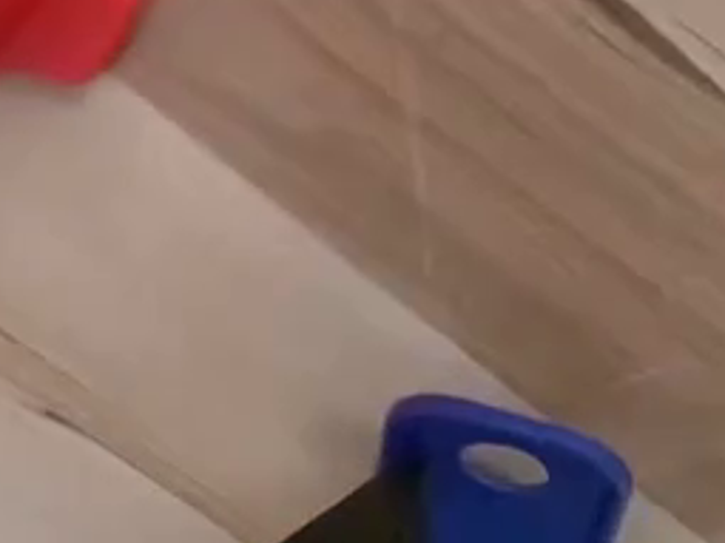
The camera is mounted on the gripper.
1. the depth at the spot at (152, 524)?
15 centimetres
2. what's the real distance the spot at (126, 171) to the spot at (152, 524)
6 centimetres
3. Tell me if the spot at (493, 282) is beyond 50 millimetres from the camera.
yes
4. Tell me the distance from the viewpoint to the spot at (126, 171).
12 centimetres
